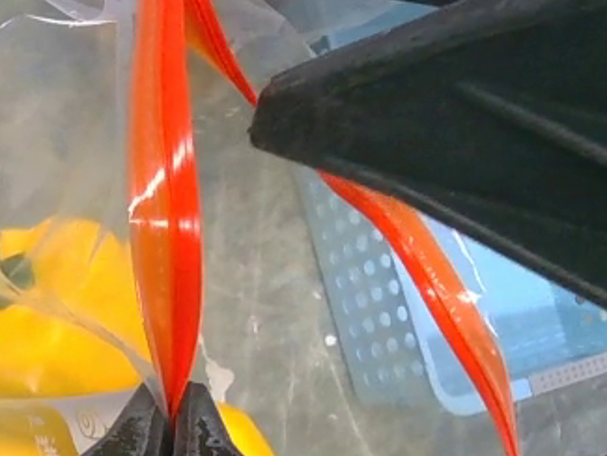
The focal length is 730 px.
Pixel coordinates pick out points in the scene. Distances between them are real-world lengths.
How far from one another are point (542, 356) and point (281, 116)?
1.440 feet

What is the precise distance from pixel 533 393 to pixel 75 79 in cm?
29.8

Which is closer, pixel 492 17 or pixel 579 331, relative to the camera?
pixel 492 17

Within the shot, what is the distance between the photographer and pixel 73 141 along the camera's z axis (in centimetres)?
37.7

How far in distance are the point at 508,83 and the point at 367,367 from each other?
1.137 ft

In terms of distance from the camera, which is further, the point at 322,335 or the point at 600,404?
the point at 600,404

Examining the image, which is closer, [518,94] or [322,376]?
[518,94]

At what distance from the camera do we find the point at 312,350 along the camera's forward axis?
44.1cm

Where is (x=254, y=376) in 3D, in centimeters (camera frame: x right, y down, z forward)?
(-2.8, 8.6, 41.6)

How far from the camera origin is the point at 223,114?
0.460 m

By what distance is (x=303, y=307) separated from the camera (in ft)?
1.468

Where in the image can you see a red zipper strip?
(159, 172)

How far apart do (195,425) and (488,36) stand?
2.84 inches

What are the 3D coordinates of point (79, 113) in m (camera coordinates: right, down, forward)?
(-0.119, -0.061, 0.383)

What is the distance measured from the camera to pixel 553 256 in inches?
5.10

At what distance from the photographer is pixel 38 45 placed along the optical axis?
38.3 cm

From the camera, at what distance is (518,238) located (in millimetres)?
129

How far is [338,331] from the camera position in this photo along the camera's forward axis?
1.487ft
